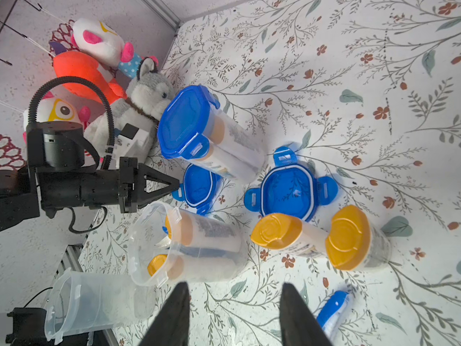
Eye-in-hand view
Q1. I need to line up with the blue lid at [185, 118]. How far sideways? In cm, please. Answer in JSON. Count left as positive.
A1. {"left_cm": 6.0}

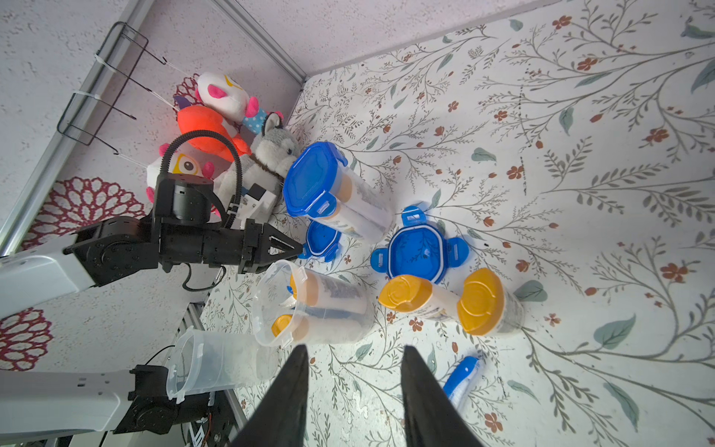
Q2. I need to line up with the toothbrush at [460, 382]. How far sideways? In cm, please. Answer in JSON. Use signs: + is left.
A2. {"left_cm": -10.1}

